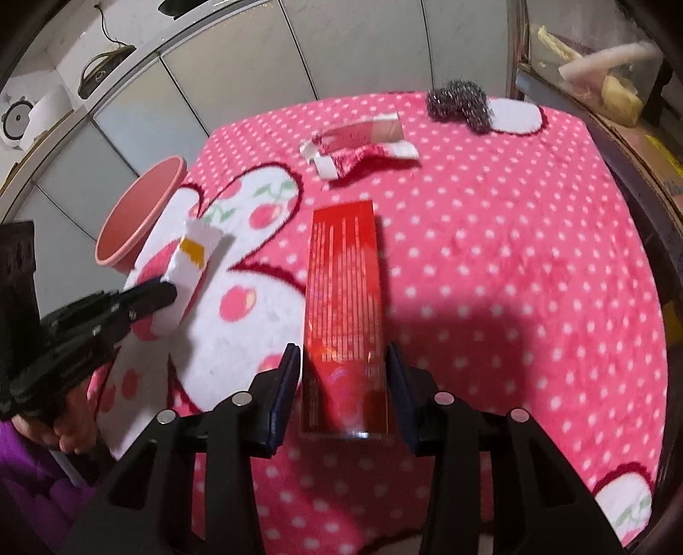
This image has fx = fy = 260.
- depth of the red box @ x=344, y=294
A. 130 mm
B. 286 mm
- A. 130 mm
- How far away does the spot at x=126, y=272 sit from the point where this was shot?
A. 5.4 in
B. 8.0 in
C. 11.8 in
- C. 11.8 in
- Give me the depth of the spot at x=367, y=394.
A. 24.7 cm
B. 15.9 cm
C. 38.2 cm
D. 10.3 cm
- D. 10.3 cm
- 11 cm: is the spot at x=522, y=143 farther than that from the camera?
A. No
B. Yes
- B. Yes
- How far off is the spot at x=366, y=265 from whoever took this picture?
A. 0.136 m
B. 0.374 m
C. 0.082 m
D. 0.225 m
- A. 0.136 m
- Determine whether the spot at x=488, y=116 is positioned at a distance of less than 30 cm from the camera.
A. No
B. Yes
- B. Yes
